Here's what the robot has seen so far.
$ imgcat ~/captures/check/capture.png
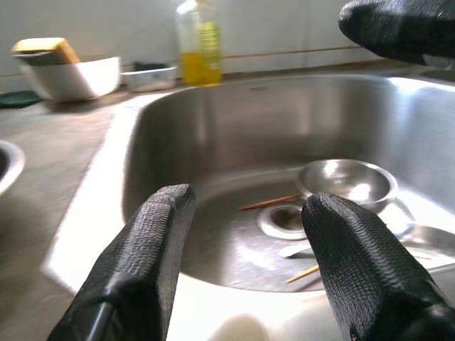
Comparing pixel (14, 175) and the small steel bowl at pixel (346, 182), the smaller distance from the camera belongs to pixel (14, 175).
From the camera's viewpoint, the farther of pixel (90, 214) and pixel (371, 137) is pixel (371, 137).
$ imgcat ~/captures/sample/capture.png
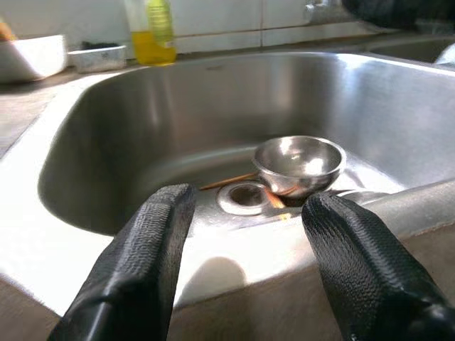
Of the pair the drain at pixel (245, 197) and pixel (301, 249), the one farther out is the drain at pixel (245, 197).
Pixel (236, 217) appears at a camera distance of 47.2 cm.
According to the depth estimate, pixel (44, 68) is 42.6 cm from the camera.
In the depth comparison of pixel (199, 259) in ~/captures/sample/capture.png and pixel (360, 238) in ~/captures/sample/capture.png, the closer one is pixel (360, 238) in ~/captures/sample/capture.png.
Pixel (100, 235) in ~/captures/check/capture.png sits 15.7 cm from the camera.
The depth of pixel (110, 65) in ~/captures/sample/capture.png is 46.6 cm.
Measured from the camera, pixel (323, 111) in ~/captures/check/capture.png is 56.2 cm away.
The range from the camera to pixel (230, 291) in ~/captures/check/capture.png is 11.7 cm.
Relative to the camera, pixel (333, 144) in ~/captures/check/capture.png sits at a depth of 58.2 cm.
